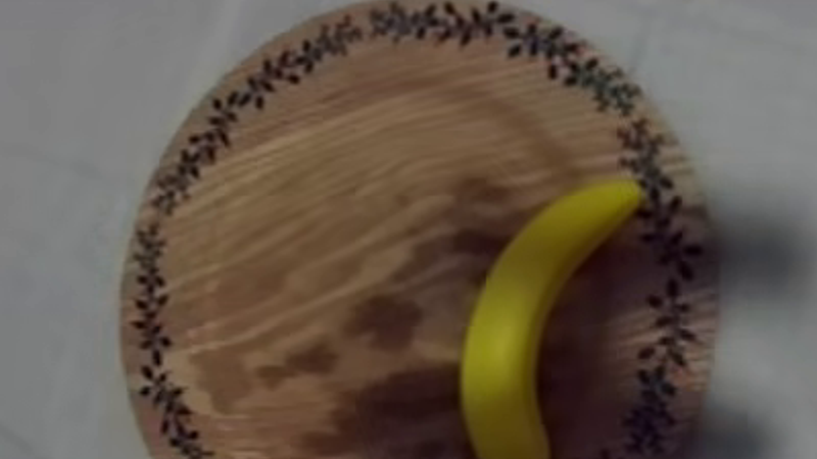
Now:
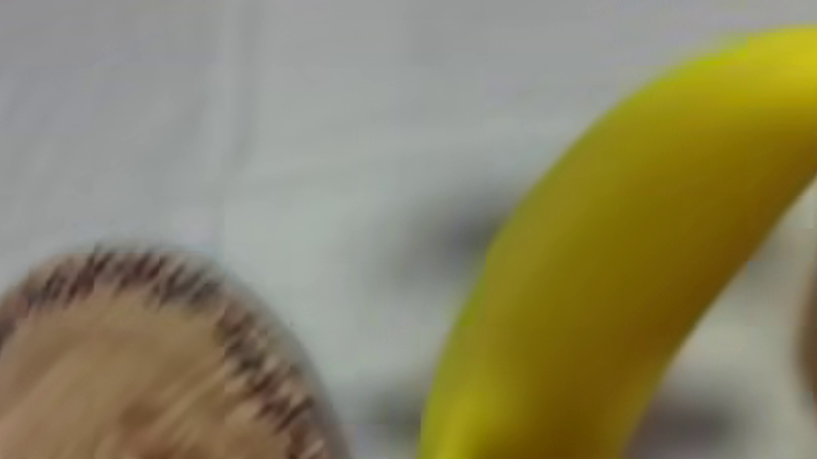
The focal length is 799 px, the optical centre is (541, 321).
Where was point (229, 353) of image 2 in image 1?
[624, 164]
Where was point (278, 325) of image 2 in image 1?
[687, 159]
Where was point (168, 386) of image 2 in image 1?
[533, 170]
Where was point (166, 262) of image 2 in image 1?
[584, 47]
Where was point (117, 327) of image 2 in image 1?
[493, 89]
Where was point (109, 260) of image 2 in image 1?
[512, 19]
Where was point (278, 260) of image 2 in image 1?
[707, 97]
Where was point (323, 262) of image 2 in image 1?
[755, 119]
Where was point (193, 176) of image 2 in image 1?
out of view
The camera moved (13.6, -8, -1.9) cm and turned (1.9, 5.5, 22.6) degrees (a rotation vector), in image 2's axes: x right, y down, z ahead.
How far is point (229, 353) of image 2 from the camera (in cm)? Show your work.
In image 1: (624, 164)
Lens distortion: too large to triangulate
Depth ≈ 38.4 cm
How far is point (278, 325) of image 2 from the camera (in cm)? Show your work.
In image 1: (687, 159)
Lens distortion: too large to triangulate
Depth ≈ 39.1 cm
